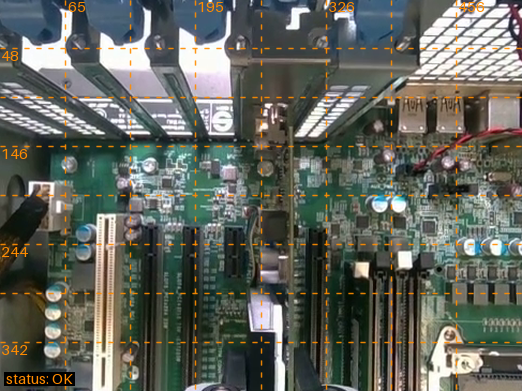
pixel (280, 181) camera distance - 8.4 inches.
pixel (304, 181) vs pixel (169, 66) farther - Pixel (304, 181).
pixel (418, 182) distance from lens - 8.6 inches.
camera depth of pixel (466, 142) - 8.5 inches.
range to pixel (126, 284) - 8.2 inches.
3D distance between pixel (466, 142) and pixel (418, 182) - 1.2 inches.
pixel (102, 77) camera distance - 4.6 inches.
